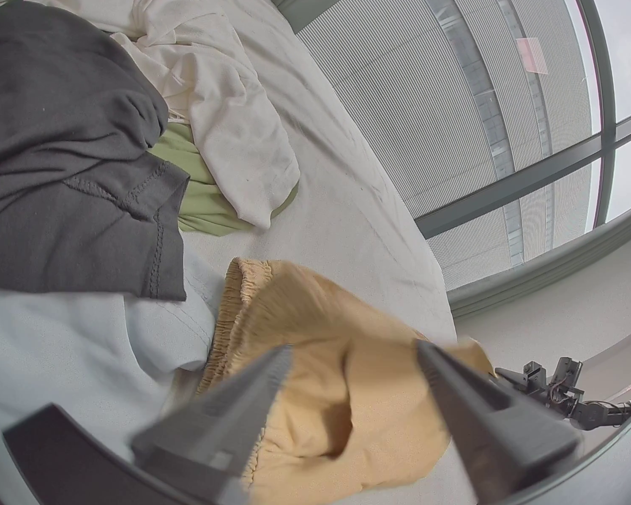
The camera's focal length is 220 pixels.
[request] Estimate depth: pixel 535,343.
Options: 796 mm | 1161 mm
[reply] 1161 mm
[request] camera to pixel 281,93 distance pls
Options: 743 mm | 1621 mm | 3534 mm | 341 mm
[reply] 341 mm
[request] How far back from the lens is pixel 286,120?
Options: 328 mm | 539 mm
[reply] 328 mm
